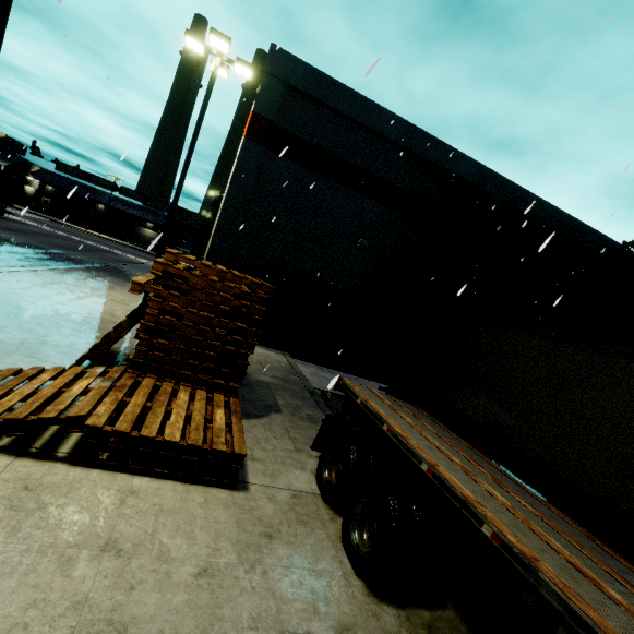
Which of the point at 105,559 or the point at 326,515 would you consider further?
the point at 326,515

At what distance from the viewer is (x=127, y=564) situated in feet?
10.0

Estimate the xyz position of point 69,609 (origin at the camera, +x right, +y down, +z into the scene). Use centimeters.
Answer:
(-187, 221, 255)

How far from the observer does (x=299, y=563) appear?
12.4 feet

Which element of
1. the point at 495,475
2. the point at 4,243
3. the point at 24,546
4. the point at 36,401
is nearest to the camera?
the point at 24,546

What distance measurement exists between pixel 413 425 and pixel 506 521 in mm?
2294

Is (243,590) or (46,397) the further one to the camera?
(46,397)

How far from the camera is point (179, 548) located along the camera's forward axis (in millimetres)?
3422

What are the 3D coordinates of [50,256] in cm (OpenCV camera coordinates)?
(-1519, -337, 1996)

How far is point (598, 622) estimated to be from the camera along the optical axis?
7.33 ft

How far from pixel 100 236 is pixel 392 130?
55.8 m

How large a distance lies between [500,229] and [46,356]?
1842 cm

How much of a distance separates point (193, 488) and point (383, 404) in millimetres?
3412

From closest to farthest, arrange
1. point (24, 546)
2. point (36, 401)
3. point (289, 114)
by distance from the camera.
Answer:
1. point (24, 546)
2. point (36, 401)
3. point (289, 114)

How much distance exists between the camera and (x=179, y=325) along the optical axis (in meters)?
6.04

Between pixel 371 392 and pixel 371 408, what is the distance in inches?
57.2

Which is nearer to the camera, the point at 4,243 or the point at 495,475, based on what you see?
the point at 495,475

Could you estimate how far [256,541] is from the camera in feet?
12.7

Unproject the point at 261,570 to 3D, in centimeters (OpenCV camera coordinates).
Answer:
(-57, 262, 350)

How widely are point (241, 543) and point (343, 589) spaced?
1.19 meters

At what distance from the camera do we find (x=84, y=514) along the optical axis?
135 inches

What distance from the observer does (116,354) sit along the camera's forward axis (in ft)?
26.2

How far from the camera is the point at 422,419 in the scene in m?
6.43
